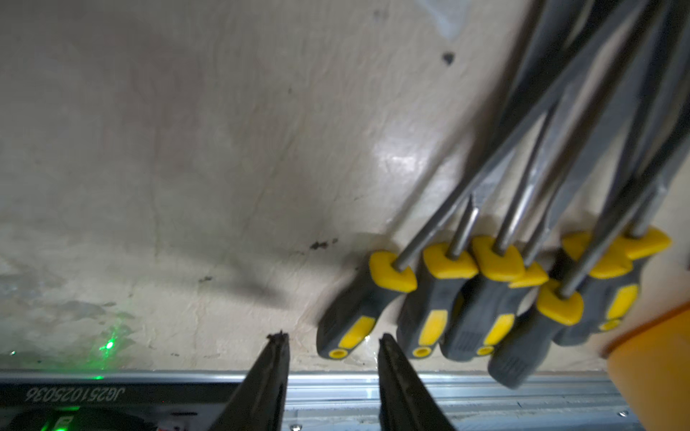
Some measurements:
### the camera and the table at 186,149 more than 10 cm apart?
nope

### Am I right that the spot at 464,408 is closer to the camera than the spot at 144,157, or not?
nope

### Is the gap between the camera and the spot at 153,238 smaller than 10 cm?
yep

### Report the depth value at the spot at 397,403. In centimetres, please. Tell me briefly.
I'd say 7.8 cm.

### Say the depth of the spot at 577,181. In centimetres, please. Tell me briefly.
It's 7.1 cm away.

### In three-dimensional space, how far apart are the spot at 153,238 and the spot at 577,181 (centimetres)? Tell me briefly.
About 13.0 cm.

### From the camera, how far is the spot at 598,93 (centimetres)? Tell me briefly.
The depth is 6.0 cm.

